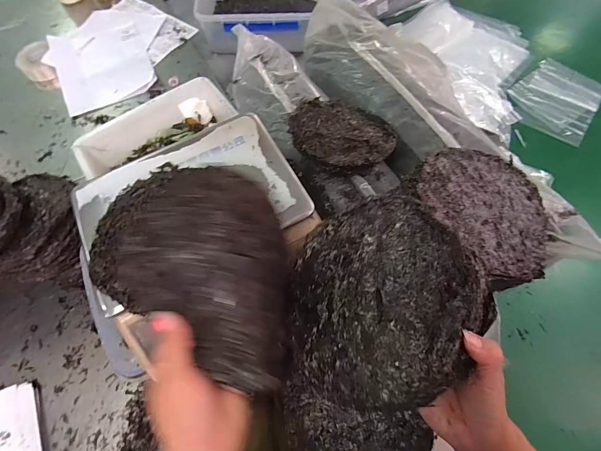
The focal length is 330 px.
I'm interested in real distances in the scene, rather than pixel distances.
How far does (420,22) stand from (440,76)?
109.4cm

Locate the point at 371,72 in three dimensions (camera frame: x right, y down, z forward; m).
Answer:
(0.158, -0.340, 0.731)

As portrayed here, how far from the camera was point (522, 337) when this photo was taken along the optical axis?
1.262 meters

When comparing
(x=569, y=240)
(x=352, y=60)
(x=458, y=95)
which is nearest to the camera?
(x=569, y=240)

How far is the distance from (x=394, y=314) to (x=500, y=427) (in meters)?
0.126

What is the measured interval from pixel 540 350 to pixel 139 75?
65.87 inches

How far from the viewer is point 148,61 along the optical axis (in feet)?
3.339

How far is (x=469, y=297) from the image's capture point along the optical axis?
0.902 ft

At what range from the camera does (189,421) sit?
24.9 cm

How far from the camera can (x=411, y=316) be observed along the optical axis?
0.298 meters

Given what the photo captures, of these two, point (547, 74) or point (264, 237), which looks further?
point (547, 74)

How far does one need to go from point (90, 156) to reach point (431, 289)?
0.818m

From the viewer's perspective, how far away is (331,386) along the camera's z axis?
0.311 m

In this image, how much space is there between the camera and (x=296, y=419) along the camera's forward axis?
459 mm

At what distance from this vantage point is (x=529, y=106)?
1.699m

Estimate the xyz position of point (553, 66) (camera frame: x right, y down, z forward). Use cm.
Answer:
(137.9, -86.6, 179.3)

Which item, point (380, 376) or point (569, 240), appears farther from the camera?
point (569, 240)

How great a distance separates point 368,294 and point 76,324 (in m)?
0.676

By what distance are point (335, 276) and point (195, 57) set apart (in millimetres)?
973

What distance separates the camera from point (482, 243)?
43.0 cm

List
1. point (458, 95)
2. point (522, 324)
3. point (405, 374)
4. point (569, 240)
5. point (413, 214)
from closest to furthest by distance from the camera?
point (405, 374) → point (413, 214) → point (569, 240) → point (522, 324) → point (458, 95)

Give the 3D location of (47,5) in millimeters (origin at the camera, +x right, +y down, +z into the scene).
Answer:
(-903, -785, 1172)
